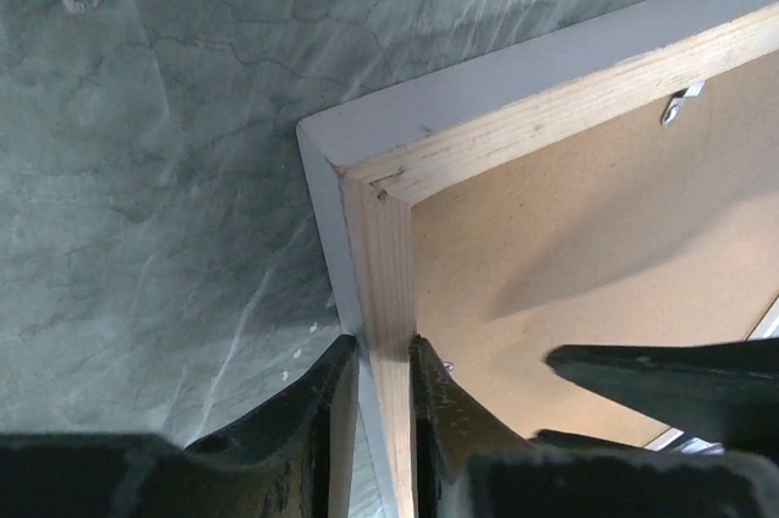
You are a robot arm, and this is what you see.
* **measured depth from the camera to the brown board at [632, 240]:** 19.9 cm
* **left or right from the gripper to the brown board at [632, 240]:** Right
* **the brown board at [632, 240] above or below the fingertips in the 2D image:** Above
